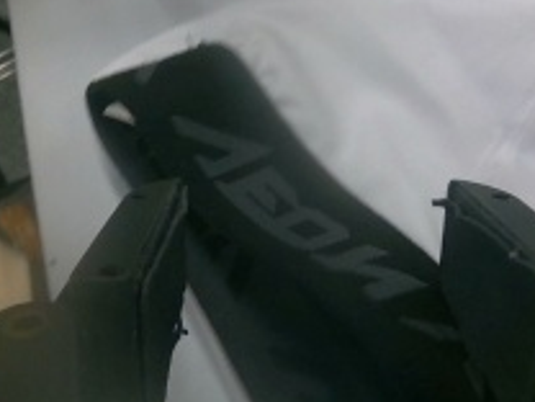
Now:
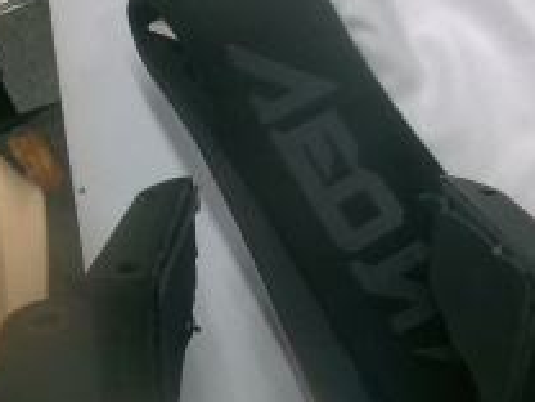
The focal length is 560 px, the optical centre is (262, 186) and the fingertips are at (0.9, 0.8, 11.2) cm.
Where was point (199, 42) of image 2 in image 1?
[149, 120]
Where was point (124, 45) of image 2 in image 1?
[84, 129]
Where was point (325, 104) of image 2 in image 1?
[263, 162]
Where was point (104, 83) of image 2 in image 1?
[69, 165]
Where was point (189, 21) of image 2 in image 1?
[140, 102]
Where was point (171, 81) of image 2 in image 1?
[125, 157]
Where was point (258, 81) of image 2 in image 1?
[202, 146]
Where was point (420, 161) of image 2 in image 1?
[352, 200]
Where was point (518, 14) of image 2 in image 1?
[421, 79]
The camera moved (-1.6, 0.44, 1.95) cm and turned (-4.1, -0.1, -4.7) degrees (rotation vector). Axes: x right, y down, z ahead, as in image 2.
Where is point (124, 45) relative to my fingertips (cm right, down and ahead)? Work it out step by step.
Same point in image 1: (84, 129)
Lens distortion: small
Corrected for the turn = (84, 129) rotated by (4.1, 0.1, 4.7) degrees = (90, 74)
Disparity in x = 90 - 124 = -34 px
Pixels from centre = 90 - 262 = -172 px
Depth = (focal length * move right - pixels from centre * move ahead) / disparity = (560 * (-1.6) - (-172) * 1.95) / (-34) = (-896 - (-335.4)) / (-34) = -560.6 / (-34) = 16.5 cm
Right of the camera = (x - centre x) * depth / focal length = (124 - 262) * 16.5 / 560 = -4.1 cm
Down from the camera = (y - centre y) * depth / focal length = (45 - 186) * 16.5 / 560 = -4.2 cm
From the fingertips = (right, down, depth) - fingertips = (-4.1, -4.2, 16.5) - (0.9, 0.8, 11.2) = (-5.0, -5.0, 5.3) cm
If I closed now, would that point be between the fingertips? no
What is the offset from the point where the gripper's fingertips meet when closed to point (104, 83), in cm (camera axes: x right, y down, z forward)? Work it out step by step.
Same point in image 1: (69, 165)
Lens distortion: small
Corrected for the turn = (69, 165) rotated by (4.1, 0.1, 4.7) degrees = (73, 109)
Disparity in x = 73 - 104 = -31 px
Pixels from centre = 73 - 262 = -189 px
Depth = (focal length * move right - pixels from centre * move ahead) / disparity = (560 * (-1.6) - (-189) * 1.95) / (-31) = (-896 - (-368.55)) / (-31) = -527.45 / (-31) = 17.0 cm
Right of the camera = (x - centre x) * depth / focal length = (104 - 262) * 17.0 / 560 = -4.8 cm
Down from the camera = (y - centre y) * depth / focal length = (83 - 186) * 17.0 / 560 = -3.1 cm
From the fingertips = (right, down, depth) - fingertips = (-4.8, -3.1, 17.0) - (0.9, 0.8, 11.2) = (-5.7, -3.9, 5.8) cm
If I closed now, would that point be between the fingertips? no
